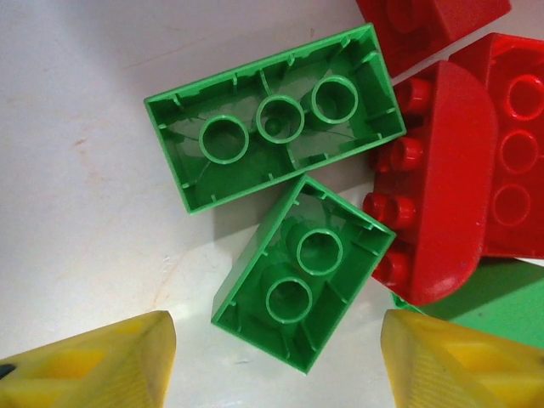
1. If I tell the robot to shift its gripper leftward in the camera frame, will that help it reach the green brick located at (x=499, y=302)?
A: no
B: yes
A
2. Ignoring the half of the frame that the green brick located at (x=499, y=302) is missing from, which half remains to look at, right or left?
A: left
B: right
B
